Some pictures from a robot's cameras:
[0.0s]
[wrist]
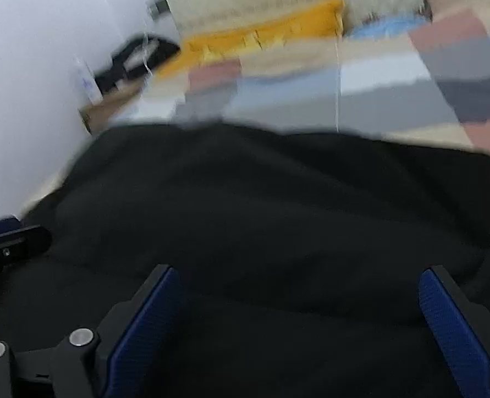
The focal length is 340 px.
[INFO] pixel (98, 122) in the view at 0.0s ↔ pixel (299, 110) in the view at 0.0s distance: 108 cm.
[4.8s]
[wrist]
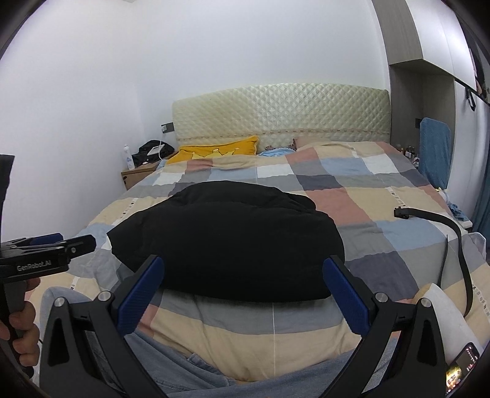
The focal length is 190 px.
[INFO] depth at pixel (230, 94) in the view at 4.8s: 123 cm.
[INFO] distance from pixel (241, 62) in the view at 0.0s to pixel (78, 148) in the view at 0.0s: 97 cm.
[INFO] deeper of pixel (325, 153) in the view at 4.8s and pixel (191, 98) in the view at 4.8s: Pixel (191, 98) in the view at 4.8s.
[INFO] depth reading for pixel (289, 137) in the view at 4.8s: 127 cm.
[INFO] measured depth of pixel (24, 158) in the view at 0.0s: 120 cm.
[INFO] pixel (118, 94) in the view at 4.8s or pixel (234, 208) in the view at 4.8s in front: Pixel (234, 208) in the view at 4.8s.
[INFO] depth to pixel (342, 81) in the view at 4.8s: 105 cm.
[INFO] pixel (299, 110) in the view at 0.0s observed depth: 61 cm.
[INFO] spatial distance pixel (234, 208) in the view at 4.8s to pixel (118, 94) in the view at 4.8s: 171 cm.
